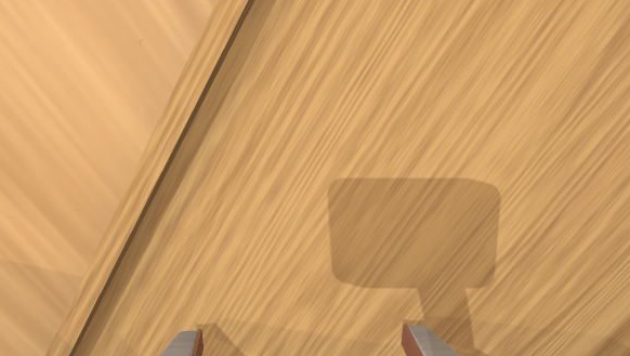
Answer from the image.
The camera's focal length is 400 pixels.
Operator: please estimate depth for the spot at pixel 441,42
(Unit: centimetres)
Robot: I'd say 11.4 cm.
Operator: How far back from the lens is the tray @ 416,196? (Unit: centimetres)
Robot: Roughly 12.5 cm.
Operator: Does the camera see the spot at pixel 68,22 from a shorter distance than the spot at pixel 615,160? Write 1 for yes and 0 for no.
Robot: 1
